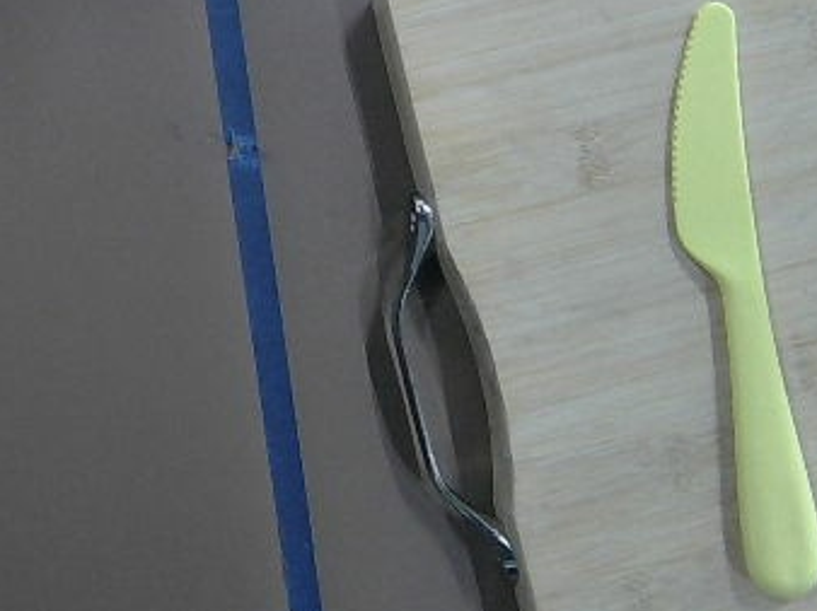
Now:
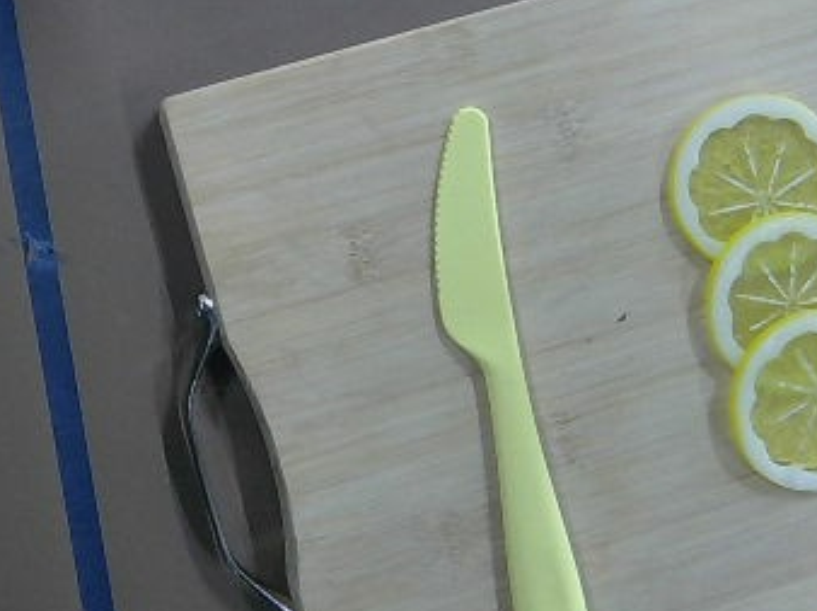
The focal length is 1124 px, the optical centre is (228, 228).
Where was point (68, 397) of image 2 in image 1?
[271, 302]
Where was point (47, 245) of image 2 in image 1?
[250, 141]
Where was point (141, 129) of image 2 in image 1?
[353, 19]
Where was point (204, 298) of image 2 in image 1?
[419, 201]
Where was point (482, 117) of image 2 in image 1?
[728, 12]
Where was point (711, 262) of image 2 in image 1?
out of view
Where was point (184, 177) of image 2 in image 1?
[404, 70]
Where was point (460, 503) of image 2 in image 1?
[688, 428]
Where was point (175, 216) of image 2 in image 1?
[387, 114]
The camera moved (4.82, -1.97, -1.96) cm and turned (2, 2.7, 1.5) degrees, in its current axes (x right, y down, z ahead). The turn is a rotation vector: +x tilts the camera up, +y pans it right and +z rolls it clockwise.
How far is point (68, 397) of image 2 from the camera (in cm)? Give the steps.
Match in image 1: (271, 302)
Lens distortion: small
Without the rotation = (271, 302) rotated by (-2, -2.7, -1.5) degrees = (221, 341)
Parallax in x = 221 - 68 = 153 px
Pixels from centre = 221 - 228 = -7 px
Depth = (focal length * move right - pixels from centre * move ahead) / parallax = (1124 * 4.82 - (-7) * (-1.96)) / 153 = (5417.68 - 13.72) / 153 = 5403.96 / 153 = 35.3 cm
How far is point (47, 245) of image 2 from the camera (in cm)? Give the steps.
Match in image 1: (250, 141)
Lens distortion: small
Without the rotation = (250, 141) rotated by (-2, -2.7, -1.5) degrees = (195, 181)
Parallax in x = 195 - 47 = 148 px
Pixels from centre = 195 - 228 = -33 px
Depth = (focal length * move right - pixels from centre * move ahead) / parallax = (1124 * 4.82 - (-33) * (-1.96)) / 148 = (5417.68 - 64.68) / 148 = 5353 / 148 = 36.2 cm
